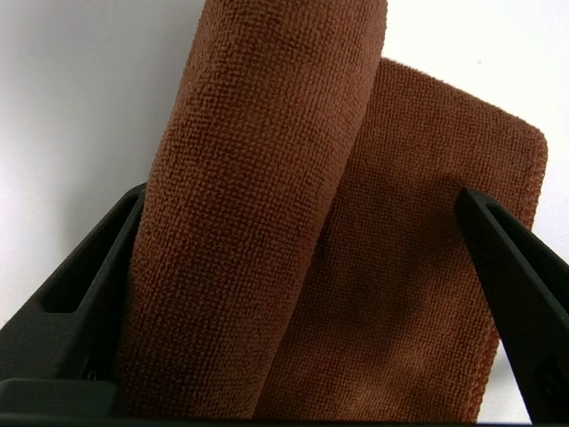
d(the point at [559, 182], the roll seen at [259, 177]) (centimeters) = 15.0
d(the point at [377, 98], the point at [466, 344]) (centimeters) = 7.9
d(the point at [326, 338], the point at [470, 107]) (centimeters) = 8.4
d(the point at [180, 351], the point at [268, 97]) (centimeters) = 5.5
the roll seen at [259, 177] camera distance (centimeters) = 8.1
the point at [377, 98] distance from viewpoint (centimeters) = 12.0
